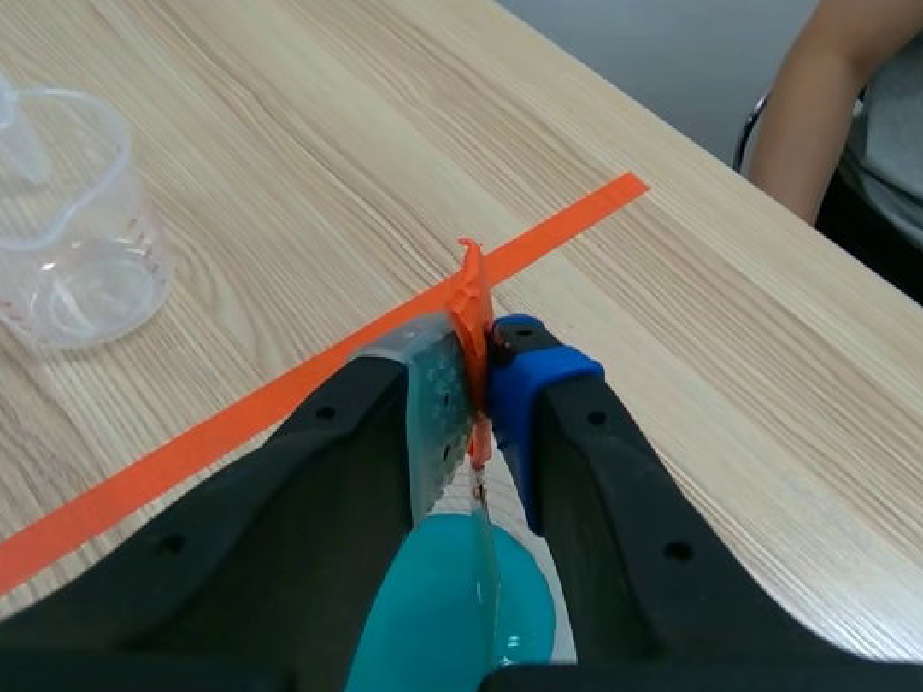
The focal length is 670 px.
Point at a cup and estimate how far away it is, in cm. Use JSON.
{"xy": [81, 269], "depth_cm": 26.6}
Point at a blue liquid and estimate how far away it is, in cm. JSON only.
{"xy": [419, 665], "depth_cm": 23.2}
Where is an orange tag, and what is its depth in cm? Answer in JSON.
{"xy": [469, 306], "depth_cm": 12.1}
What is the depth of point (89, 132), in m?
0.295
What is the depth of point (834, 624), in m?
0.288
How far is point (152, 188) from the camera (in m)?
0.379
